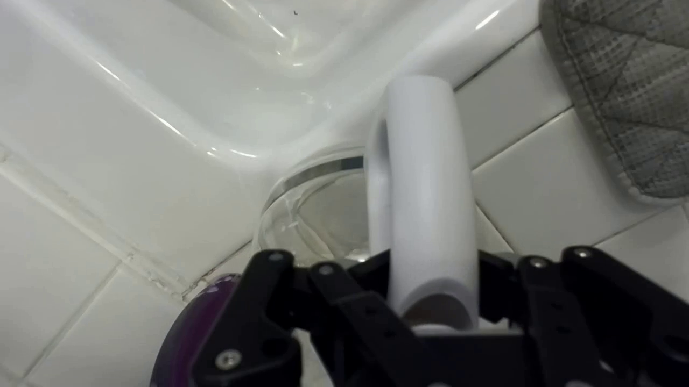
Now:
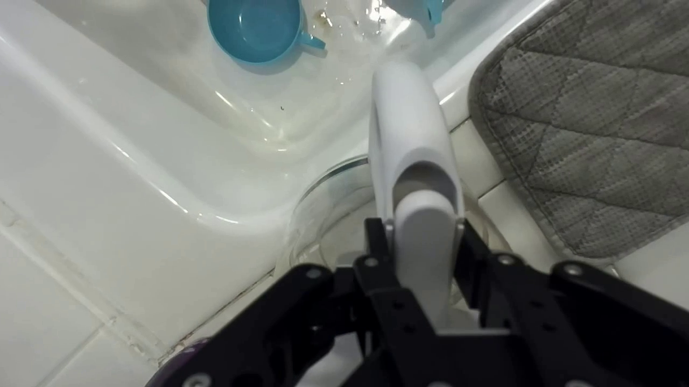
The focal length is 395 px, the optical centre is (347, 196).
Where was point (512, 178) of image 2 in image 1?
[582, 105]
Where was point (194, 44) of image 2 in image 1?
out of view
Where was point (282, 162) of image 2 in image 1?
[298, 78]
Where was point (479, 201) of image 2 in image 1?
[537, 131]
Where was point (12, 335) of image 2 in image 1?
[25, 281]
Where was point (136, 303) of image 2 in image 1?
[152, 241]
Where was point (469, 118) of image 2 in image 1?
[538, 29]
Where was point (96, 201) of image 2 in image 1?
[92, 134]
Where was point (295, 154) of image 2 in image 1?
[313, 69]
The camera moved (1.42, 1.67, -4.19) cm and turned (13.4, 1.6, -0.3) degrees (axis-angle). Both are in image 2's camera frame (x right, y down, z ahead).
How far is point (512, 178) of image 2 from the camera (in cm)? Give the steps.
Same point in image 1: (582, 105)
Lens distortion: small
With the camera's turn undone = (582, 105) rotated by (-13.4, -1.6, 0.3) degrees = (562, 201)
Disparity in x = 562 - 512 = 50 px
Pixels from centre = 562 - 347 = 215 px
Depth = (focal length * move right - pixels from centre * move ahead) / disparity = (395 * 1.42 - 215 * (-4.19)) / 50 = (560.9 - (-900.85)) / 50 = 1461.75 / 50 = 29.2 cm
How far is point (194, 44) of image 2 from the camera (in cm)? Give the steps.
Same point in image 1: out of view, so can't triangulate
Depth ~ 45.7 cm
